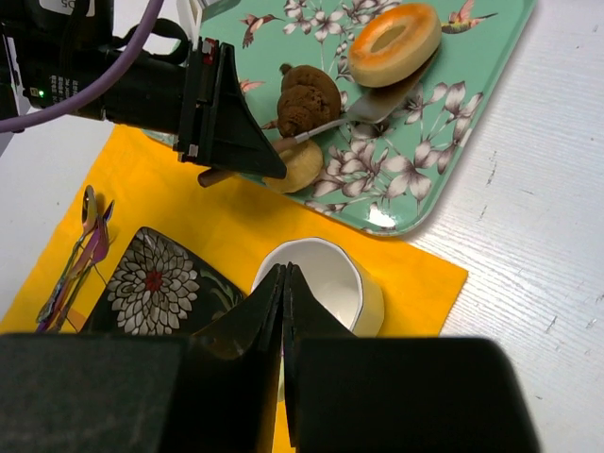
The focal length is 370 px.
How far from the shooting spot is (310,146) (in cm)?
37.6

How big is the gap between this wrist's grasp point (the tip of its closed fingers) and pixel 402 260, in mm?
214

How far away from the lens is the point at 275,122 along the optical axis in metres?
0.45

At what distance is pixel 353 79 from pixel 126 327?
398 mm

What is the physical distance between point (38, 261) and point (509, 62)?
2.227 ft

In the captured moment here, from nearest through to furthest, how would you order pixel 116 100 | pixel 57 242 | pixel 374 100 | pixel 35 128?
pixel 116 100
pixel 374 100
pixel 57 242
pixel 35 128

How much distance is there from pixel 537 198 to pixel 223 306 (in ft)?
1.03

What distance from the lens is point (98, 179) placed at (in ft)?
1.84

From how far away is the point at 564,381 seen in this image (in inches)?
10.64

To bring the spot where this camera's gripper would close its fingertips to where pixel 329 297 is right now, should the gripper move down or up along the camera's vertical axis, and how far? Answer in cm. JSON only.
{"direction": "down", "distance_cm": 4.5}

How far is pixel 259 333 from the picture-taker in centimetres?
8.1

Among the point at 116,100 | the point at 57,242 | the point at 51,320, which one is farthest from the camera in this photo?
the point at 57,242

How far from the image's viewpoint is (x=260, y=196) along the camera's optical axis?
0.43m

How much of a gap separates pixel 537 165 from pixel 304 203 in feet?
0.71

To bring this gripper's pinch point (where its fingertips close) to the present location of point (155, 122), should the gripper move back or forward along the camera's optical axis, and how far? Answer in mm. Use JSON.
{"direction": "forward", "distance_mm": 148}

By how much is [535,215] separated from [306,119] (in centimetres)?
21.9

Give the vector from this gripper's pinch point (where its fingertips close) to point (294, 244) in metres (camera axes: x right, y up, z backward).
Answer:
(0.001, 0.007, -0.116)

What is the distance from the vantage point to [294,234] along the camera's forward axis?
0.39 meters

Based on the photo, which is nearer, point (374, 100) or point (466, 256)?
point (466, 256)

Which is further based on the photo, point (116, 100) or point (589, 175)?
point (589, 175)

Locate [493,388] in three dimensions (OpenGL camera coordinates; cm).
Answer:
(1.6, -1.3, -3.1)

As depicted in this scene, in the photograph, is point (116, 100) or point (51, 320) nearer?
point (116, 100)

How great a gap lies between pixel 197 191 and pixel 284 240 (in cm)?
14.7

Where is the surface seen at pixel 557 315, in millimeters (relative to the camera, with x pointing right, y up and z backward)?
(198, -65, -283)

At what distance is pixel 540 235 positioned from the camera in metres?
0.30

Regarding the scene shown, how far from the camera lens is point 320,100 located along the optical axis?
1.176ft

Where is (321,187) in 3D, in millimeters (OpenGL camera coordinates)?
(20, 48, -397)
